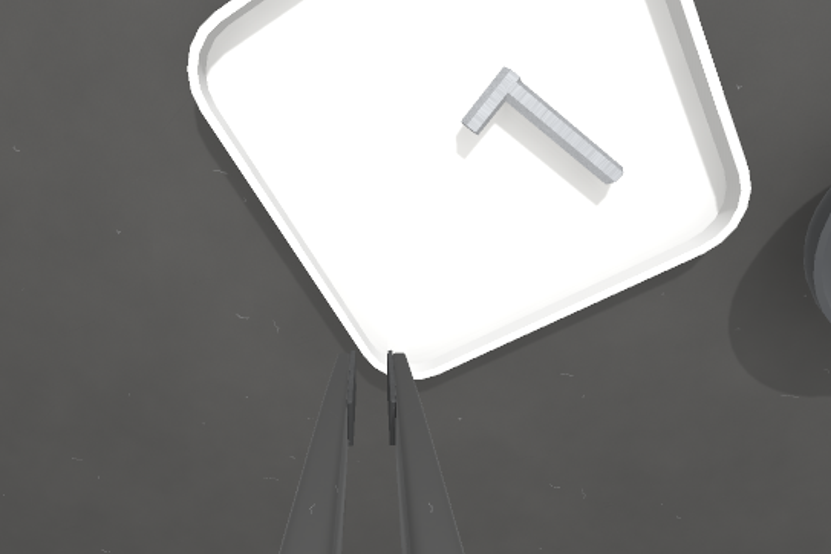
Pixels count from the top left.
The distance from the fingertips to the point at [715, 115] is 162 millimetres.
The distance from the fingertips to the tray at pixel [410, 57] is 117 millimetres.
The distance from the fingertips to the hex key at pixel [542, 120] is 114 millimetres.
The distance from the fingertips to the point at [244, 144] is 111 millimetres.
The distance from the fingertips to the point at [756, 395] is 216 millimetres.
